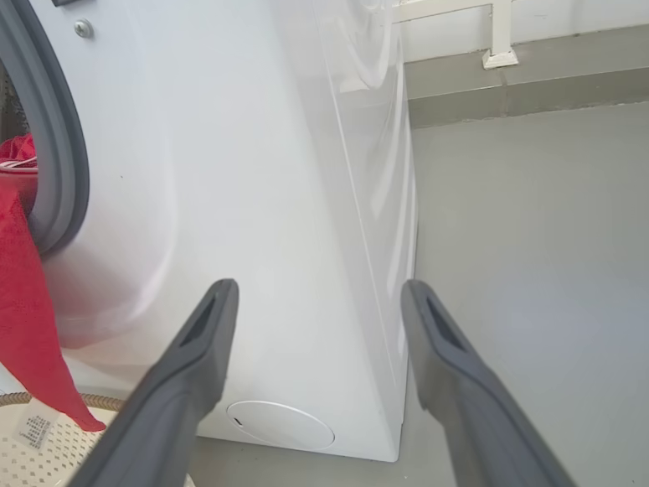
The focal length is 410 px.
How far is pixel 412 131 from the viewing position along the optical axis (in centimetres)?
86.6

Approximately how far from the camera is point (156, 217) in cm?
23.6

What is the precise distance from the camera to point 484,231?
61.9 centimetres

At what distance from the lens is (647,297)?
0.485m

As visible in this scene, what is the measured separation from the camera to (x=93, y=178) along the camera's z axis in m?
0.236

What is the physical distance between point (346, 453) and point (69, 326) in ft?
0.891

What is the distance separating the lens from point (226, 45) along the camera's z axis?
14.8 centimetres

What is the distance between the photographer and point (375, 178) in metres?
0.300

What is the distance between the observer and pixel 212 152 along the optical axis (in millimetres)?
184

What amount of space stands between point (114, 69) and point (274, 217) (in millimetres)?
101

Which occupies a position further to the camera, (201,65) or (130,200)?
(130,200)

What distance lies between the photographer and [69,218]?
26.2 cm

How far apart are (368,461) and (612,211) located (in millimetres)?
482

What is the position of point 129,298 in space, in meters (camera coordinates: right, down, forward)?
(-0.145, 0.042, 0.303)

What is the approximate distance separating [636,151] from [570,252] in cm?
26.0

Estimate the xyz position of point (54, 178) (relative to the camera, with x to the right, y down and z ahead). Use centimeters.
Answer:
(-16.3, -3.9, 23.9)

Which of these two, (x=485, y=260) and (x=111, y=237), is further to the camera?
(x=485, y=260)

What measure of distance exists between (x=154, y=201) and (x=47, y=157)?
0.230ft

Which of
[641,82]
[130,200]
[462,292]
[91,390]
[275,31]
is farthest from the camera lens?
[641,82]

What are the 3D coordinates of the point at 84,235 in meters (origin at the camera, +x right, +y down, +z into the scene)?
(-0.165, -0.005, 0.276)

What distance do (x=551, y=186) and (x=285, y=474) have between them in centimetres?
56.0

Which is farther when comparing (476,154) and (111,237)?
(476,154)

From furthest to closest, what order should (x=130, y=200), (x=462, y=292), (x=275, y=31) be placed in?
1. (x=462, y=292)
2. (x=130, y=200)
3. (x=275, y=31)
